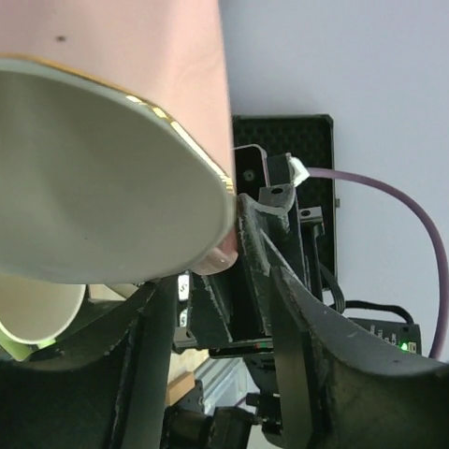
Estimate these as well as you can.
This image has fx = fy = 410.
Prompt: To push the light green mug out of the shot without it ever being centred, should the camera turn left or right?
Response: right

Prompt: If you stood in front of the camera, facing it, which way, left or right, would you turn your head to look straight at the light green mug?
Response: right

